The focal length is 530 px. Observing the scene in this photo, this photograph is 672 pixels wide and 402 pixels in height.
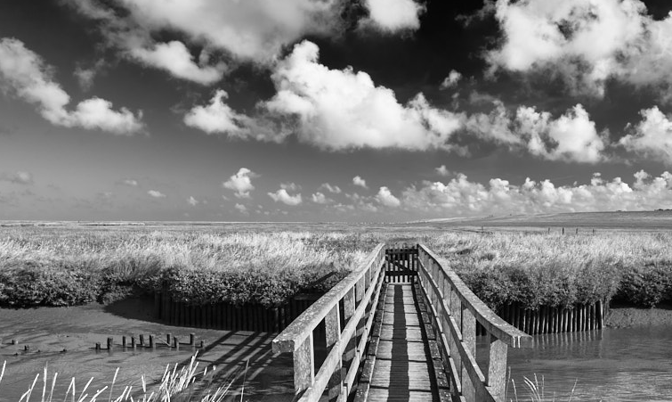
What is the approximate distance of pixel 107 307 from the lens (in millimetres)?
19759

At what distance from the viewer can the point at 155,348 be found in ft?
48.9

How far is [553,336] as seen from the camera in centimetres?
1594

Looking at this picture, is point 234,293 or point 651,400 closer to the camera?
point 651,400

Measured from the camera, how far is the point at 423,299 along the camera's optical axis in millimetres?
14276

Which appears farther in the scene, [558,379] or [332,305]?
[558,379]

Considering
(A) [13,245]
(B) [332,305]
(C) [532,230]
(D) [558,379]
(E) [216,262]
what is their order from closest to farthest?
1. (B) [332,305]
2. (D) [558,379]
3. (E) [216,262]
4. (A) [13,245]
5. (C) [532,230]

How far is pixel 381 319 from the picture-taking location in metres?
11.8

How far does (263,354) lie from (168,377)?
9.33m

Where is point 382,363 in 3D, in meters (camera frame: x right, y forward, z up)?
(0.75, 8.29, -2.57)

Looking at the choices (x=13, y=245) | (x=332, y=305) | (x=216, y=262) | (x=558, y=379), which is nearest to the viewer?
(x=332, y=305)

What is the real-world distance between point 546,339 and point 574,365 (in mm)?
3488

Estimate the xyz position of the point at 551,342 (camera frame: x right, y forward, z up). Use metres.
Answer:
(6.51, 15.15, -4.30)

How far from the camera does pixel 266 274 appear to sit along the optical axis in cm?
1818

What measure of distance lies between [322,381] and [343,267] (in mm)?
13988

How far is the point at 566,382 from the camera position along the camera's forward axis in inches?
426

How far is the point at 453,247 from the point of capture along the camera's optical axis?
1166 inches

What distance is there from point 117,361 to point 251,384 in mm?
4233

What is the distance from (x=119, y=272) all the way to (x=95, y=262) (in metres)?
1.71

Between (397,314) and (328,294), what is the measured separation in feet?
25.0

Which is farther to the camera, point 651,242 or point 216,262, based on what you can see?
point 651,242

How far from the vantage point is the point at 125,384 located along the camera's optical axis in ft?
38.9

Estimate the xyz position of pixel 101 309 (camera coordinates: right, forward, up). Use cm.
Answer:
(-797, 1955, -379)
